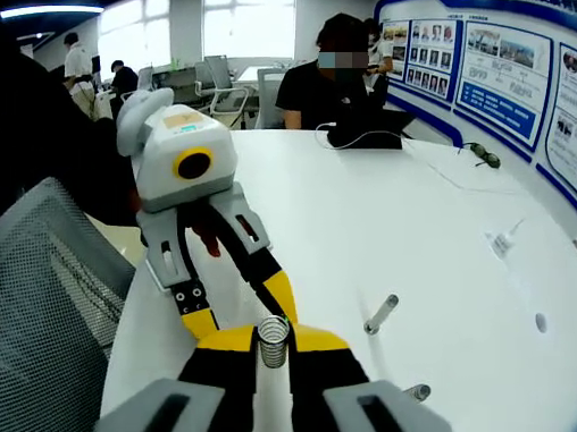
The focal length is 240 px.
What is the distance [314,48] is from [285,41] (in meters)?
0.542

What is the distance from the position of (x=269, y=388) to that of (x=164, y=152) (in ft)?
0.664

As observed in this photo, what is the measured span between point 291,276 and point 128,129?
223 millimetres

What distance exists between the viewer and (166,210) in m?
0.164

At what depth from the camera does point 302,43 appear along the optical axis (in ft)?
11.741

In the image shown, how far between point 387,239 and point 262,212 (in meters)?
0.192

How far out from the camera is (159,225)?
0.157 metres

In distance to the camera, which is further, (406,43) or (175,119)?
(406,43)

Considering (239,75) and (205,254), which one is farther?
(239,75)

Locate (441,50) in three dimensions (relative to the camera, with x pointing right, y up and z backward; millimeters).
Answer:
(1919, 2008, -1949)

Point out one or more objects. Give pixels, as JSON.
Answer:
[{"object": "spring", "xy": [270, 352]}]

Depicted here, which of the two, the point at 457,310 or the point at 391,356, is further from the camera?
the point at 457,310

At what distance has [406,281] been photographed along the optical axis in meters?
0.271

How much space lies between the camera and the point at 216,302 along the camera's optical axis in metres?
0.236

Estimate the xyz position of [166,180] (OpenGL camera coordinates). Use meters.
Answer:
(-0.078, 0.023, -0.138)

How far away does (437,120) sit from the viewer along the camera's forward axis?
2418mm

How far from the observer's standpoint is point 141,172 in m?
0.128

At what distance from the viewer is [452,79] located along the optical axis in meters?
1.948
